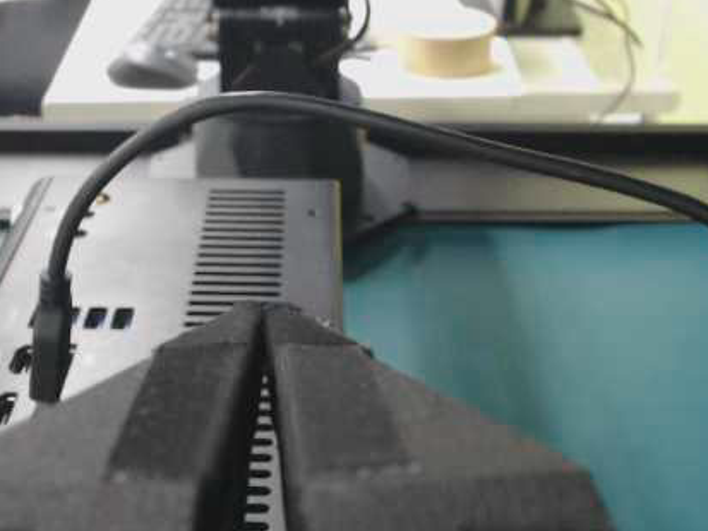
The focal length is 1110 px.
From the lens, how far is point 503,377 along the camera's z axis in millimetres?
648

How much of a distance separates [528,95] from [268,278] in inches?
30.15

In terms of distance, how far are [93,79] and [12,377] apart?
2.609ft

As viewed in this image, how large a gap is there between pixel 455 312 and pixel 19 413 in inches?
17.60

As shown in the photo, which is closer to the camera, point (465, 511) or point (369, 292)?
point (465, 511)

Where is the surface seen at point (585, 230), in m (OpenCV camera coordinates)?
(0.167, -0.025, 0.821)

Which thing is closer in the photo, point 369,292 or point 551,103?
point 369,292

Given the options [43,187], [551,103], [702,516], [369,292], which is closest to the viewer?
[43,187]

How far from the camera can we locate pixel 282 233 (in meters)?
0.384

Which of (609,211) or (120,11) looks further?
(120,11)

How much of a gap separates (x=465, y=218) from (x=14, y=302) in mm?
520

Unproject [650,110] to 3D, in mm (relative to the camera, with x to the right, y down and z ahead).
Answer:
(290, -152, 1120)

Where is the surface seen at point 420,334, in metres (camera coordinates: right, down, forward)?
(0.041, 0.043, 0.685)

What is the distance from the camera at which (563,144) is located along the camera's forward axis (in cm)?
91.7

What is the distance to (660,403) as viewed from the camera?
0.635 metres

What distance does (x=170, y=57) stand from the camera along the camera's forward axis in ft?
3.530

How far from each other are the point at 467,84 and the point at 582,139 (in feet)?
0.656

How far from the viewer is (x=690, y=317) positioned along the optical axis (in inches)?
28.40

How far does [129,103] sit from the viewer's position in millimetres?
1010

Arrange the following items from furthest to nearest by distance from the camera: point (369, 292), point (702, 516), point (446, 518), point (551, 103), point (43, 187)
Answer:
1. point (551, 103)
2. point (369, 292)
3. point (702, 516)
4. point (43, 187)
5. point (446, 518)

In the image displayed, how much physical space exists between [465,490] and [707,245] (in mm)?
771

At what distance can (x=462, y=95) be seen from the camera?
3.496ft

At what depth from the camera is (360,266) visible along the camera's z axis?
75.4 cm
